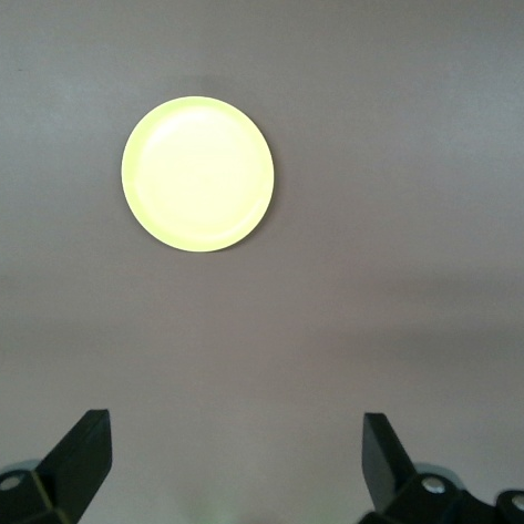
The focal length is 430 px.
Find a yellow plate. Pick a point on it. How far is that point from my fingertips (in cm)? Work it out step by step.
Where the fingertips would meet: pixel (241, 423), depth ≈ 16.4 cm
Yellow plate: pixel (198, 175), depth ≈ 53.1 cm
Ahead = object depth − fingertip depth = 53.1 − 16.4 = 36.7 cm
Right of the fingertips ≈ -7.7 cm
Down from the fingertips ≈ -17.4 cm
Distance = √(ahead² + right² + down²) = √(36.7² + (-7.7)² + (-17.4)²) = 41.3 cm
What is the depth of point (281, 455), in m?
0.618
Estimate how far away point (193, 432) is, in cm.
61.2
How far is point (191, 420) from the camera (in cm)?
60.8
